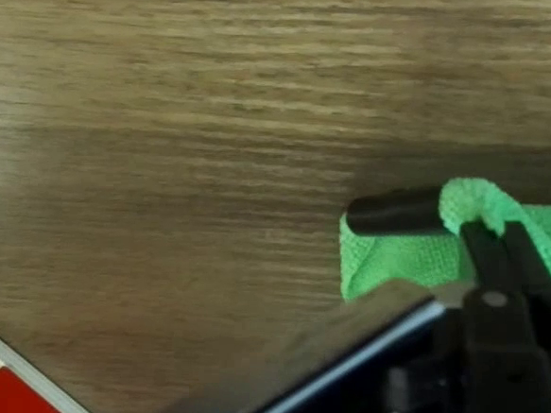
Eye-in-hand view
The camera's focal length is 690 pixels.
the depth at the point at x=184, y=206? 25.0 centimetres.
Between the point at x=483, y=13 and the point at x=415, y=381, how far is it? 13.9 centimetres.
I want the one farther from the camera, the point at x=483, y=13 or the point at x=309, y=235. The point at x=309, y=235.
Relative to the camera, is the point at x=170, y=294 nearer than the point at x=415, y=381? No.
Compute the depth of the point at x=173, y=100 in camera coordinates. 23.8 centimetres.
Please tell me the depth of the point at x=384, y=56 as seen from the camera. 21.8 centimetres.
